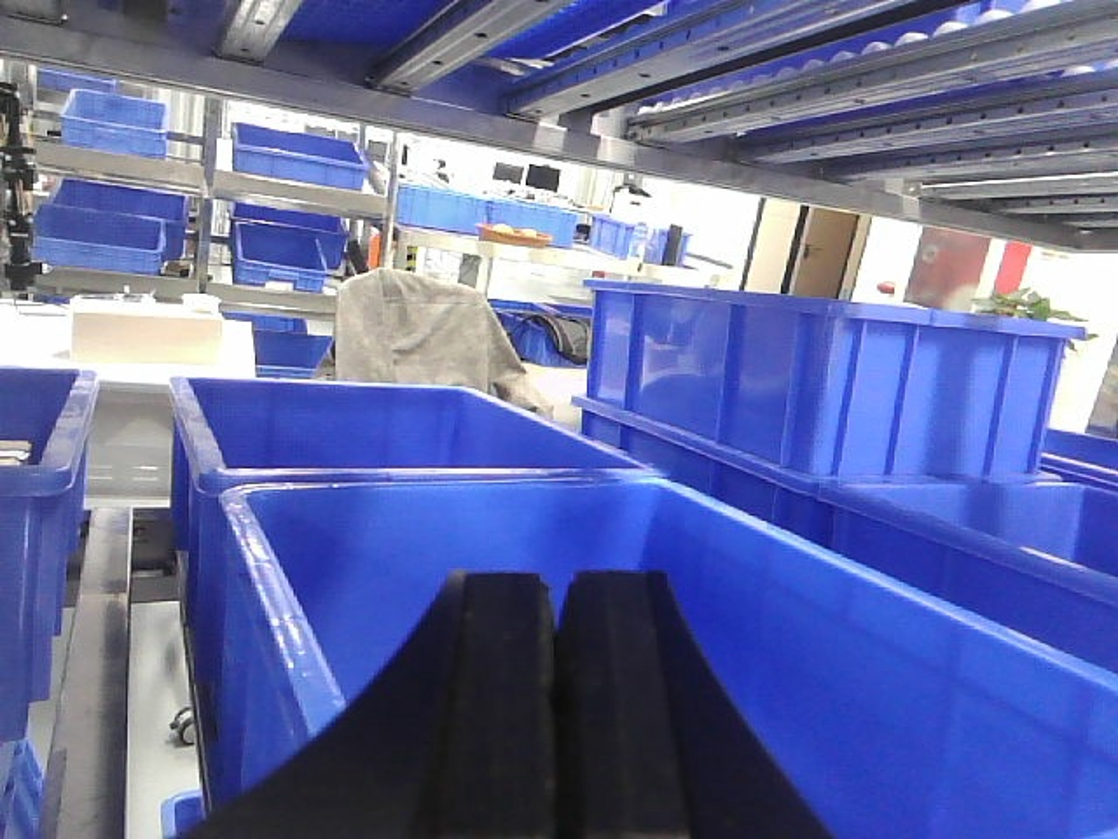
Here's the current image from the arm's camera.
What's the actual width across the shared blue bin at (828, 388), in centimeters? It's about 15.6 centimeters across.
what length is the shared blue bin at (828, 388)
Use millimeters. 495 millimeters.
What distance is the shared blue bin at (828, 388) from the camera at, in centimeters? It's roughly 77.3 centimeters from the lens.
